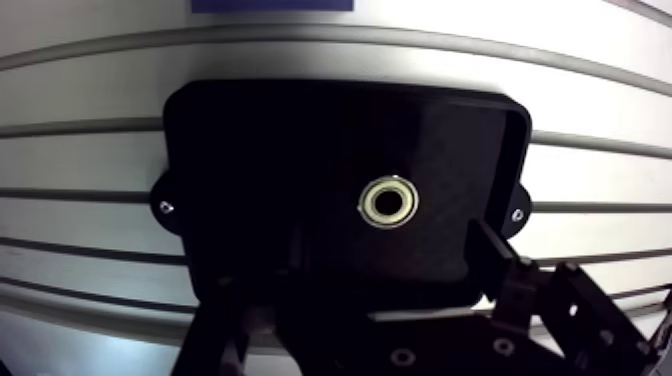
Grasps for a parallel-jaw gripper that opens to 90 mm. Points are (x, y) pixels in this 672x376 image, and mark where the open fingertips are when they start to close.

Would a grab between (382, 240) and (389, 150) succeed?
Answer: Yes

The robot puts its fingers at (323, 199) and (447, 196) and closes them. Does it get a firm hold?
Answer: Yes

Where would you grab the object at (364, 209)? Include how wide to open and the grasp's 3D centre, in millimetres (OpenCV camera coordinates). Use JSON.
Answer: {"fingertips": [[341, 213], [431, 183]], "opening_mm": 55, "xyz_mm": [37, 4, 219]}

